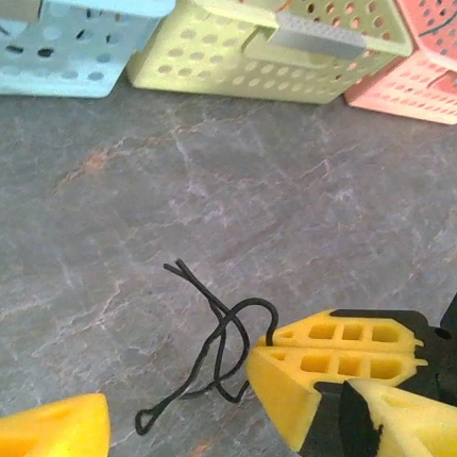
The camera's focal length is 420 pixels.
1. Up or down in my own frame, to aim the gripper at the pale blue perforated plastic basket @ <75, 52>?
up
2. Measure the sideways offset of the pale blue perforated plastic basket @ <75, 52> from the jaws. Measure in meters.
0.075 to the left
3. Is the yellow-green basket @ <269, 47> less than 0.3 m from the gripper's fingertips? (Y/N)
Y
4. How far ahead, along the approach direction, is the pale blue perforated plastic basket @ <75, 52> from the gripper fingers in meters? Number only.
0.159
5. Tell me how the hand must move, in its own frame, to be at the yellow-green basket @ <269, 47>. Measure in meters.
0.027 to the right, then 0.071 up, then 0.216 forward
